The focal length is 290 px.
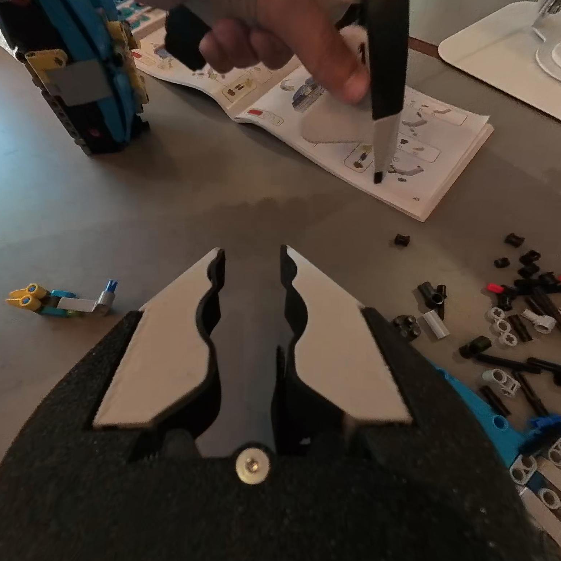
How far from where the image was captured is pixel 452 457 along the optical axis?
2.34 inches

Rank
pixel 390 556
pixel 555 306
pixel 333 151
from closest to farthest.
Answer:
pixel 390 556
pixel 555 306
pixel 333 151

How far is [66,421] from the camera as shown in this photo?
59 mm

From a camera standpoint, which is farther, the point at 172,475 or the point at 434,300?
the point at 434,300

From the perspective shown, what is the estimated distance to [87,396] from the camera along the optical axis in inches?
2.51

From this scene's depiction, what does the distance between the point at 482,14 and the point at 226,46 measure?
1.190 ft

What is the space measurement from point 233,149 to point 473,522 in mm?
263

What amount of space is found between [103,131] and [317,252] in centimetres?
20.1

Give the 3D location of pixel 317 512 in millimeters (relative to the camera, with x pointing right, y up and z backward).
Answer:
(6, -36, -47)

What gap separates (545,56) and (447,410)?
399 millimetres

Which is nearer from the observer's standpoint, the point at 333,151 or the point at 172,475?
the point at 172,475

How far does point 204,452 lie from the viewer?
0.151 m

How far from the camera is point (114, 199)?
0.733 feet

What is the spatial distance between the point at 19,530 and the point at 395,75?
201 mm

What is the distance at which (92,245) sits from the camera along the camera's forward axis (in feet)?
0.668

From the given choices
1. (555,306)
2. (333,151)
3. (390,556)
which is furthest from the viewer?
(333,151)

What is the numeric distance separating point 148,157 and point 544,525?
0.333m

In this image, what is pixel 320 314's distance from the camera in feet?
0.305

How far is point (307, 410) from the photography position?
0.237ft

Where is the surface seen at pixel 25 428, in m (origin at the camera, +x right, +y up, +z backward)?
(-0.055, -0.032, -0.058)

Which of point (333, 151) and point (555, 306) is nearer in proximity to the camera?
point (555, 306)

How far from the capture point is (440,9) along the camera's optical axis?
0.356 meters

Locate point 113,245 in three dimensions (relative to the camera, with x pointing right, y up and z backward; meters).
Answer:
(-0.123, 0.026, -0.204)
